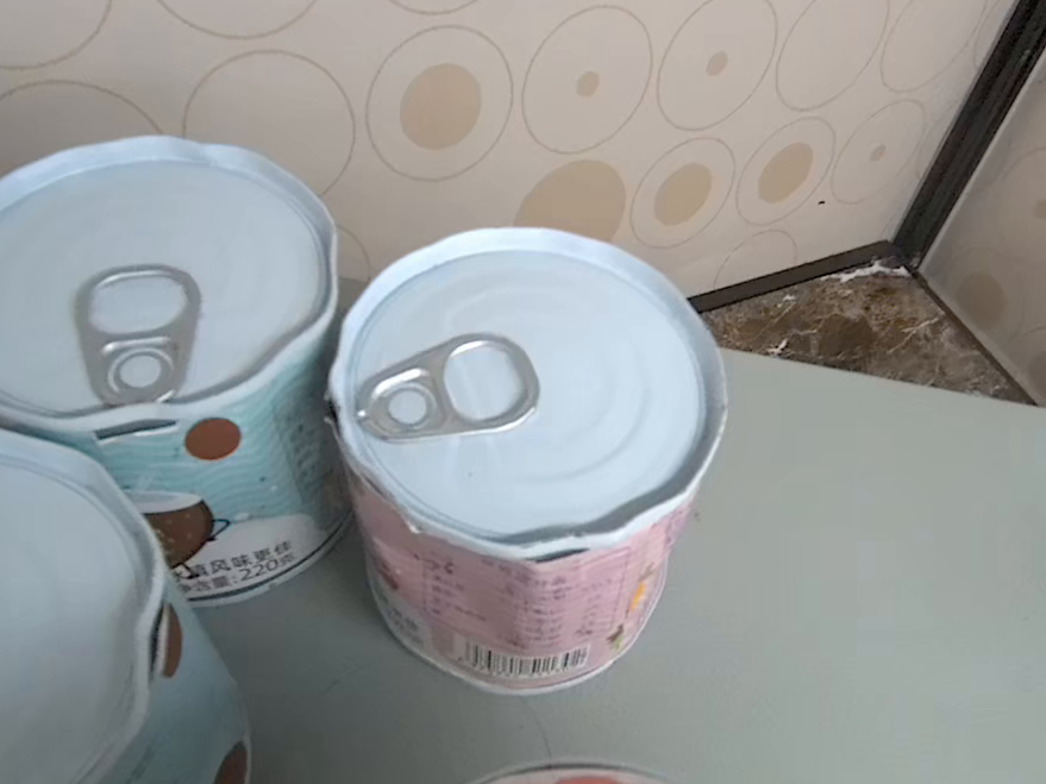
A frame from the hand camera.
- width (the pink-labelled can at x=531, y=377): 7 cm
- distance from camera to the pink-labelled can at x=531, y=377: 15 cm
